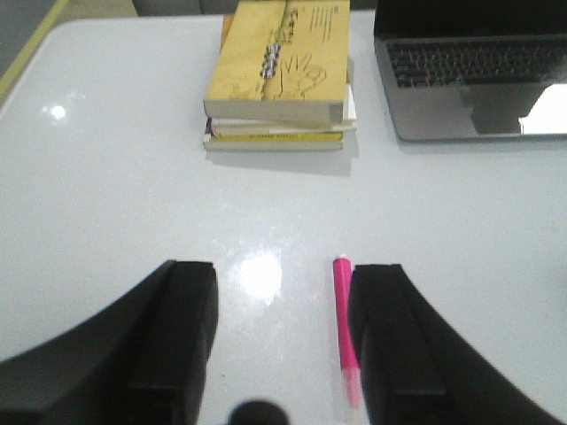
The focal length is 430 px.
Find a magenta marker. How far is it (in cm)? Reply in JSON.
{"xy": [341, 265], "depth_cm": 36.9}
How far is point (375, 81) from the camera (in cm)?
55.5
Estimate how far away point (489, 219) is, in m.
0.415
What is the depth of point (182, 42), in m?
0.623
